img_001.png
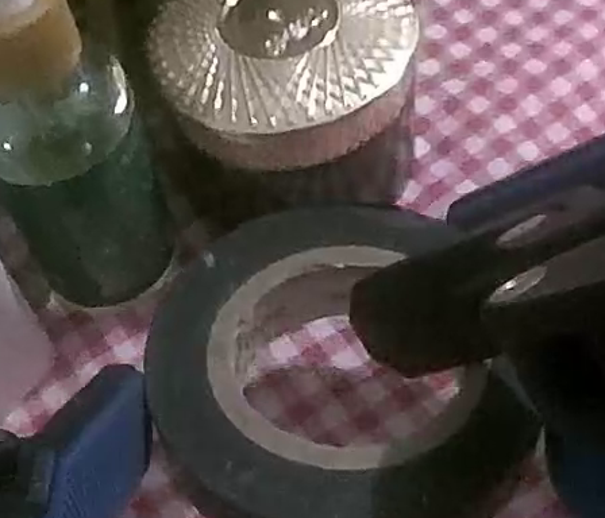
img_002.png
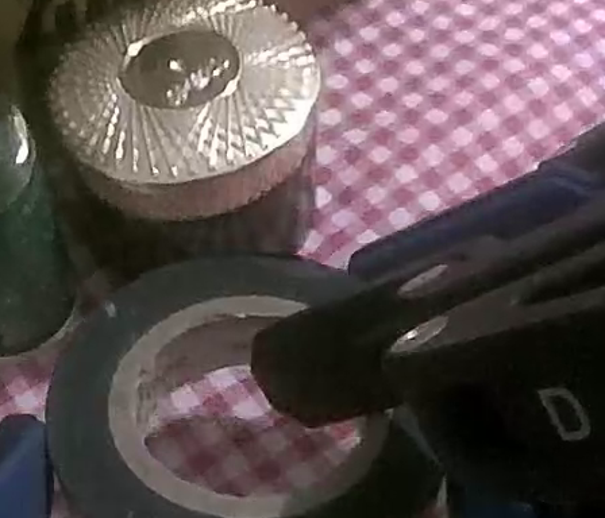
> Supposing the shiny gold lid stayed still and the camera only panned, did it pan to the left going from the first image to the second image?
no
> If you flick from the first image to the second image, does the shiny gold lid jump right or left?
left
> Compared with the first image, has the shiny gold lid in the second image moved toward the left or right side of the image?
left
